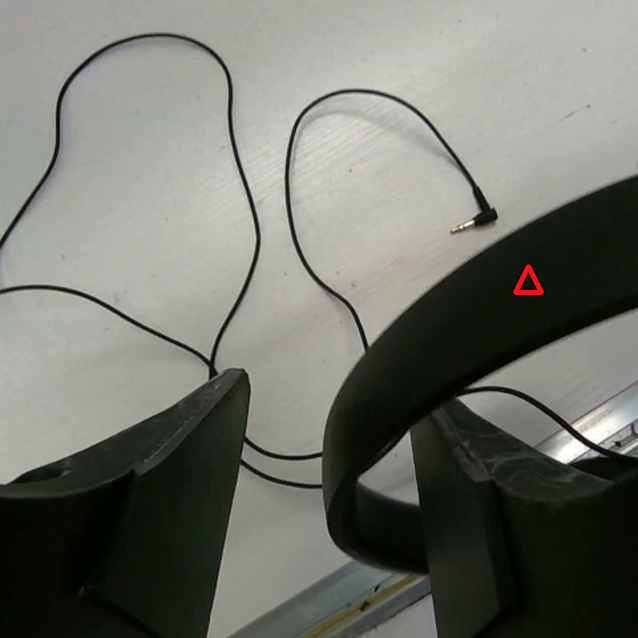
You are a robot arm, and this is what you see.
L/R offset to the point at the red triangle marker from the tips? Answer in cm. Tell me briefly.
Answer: It comes to 3.3 centimetres right.
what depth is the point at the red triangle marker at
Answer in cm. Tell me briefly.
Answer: Around 7.7 centimetres.
